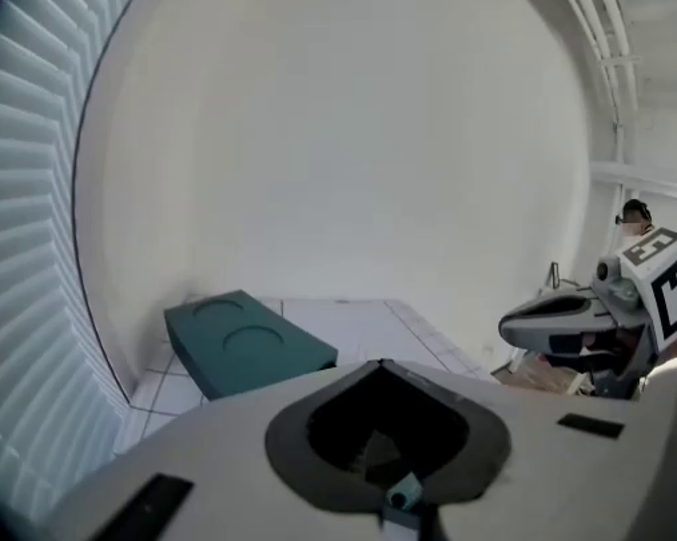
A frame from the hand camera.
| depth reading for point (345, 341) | 40 cm |
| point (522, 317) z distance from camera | 14 cm |
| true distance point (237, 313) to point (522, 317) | 37 cm |
